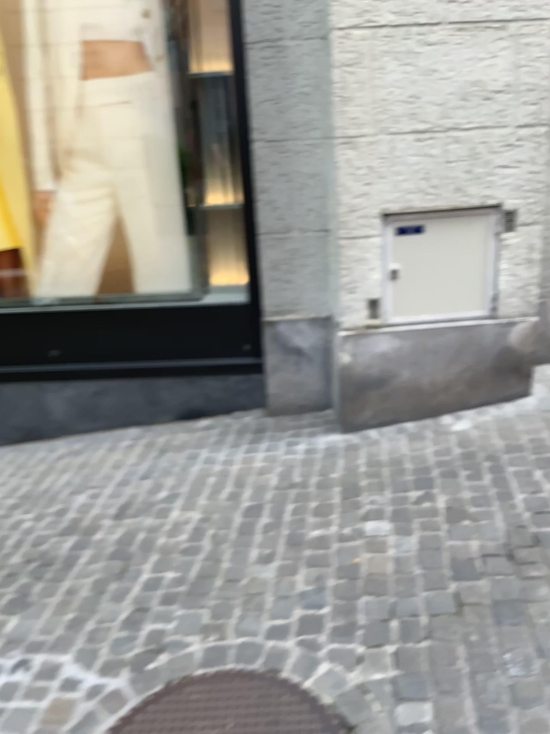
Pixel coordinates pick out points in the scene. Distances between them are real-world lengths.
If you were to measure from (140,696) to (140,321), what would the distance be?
216cm

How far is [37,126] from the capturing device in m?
3.30

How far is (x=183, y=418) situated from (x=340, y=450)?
1093 millimetres

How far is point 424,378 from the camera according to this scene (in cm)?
311

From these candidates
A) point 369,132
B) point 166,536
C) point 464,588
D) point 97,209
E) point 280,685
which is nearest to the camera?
point 280,685

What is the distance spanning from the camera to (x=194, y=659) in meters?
1.92

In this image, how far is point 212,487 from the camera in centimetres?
288

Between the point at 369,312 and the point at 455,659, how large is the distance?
1.65 meters

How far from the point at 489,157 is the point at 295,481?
5.64ft

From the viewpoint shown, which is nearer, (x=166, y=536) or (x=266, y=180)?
(x=166, y=536)

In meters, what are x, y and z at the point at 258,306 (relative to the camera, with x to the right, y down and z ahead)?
(-0.09, -0.29, 3.42)

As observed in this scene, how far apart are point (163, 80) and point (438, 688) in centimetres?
301

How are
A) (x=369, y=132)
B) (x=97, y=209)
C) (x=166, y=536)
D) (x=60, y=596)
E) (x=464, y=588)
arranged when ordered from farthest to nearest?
(x=97, y=209) > (x=369, y=132) > (x=166, y=536) > (x=60, y=596) > (x=464, y=588)

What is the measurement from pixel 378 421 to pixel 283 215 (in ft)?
3.82

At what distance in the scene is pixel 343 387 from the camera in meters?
3.12

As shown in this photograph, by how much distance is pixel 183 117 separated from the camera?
3361mm

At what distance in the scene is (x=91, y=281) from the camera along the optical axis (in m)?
3.59

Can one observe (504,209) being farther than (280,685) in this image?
Yes

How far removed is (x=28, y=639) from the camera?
2.12 meters

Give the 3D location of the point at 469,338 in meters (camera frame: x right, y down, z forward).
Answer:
(0.97, -0.10, 3.06)

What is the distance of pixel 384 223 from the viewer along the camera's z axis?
2885 mm

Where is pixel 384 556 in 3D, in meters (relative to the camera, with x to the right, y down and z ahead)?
(0.39, 0.70, 2.20)

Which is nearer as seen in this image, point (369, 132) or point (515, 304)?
point (369, 132)
